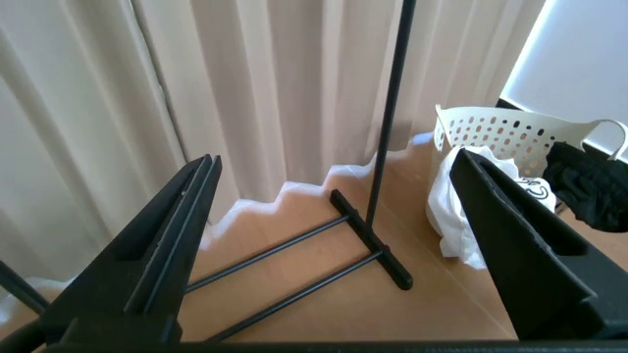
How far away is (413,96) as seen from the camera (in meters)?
1.17

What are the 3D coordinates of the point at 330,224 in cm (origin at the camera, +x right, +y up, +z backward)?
(6.4, -15.8, -104.8)

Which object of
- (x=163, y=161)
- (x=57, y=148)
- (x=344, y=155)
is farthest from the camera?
(x=344, y=155)

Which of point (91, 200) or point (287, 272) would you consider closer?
point (91, 200)

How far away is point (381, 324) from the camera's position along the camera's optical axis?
0.83 meters

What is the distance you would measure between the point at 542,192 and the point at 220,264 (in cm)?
85.7

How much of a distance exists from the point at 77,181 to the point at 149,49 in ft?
1.13

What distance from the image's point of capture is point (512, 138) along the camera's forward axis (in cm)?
102.9

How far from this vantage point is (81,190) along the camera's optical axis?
0.73 meters

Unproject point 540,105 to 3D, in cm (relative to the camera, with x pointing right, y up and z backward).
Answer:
(97.6, 29.7, -135.8)

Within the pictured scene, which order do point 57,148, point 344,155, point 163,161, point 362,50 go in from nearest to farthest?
point 57,148
point 163,161
point 362,50
point 344,155

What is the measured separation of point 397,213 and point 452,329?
1.300 ft

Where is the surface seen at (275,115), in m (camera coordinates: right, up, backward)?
(-0.103, 0.176, -0.943)

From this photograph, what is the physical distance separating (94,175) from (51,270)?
1.096 feet

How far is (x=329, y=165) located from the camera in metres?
1.16

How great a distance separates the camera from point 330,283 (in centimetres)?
91.7

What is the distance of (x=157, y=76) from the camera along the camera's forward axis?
0.66m

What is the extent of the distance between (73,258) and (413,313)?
0.92m

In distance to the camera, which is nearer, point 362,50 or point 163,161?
point 163,161

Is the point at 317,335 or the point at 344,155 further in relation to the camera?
the point at 344,155

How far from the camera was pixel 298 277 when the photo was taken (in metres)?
0.93

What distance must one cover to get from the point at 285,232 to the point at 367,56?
0.60m

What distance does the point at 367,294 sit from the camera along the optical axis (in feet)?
2.92
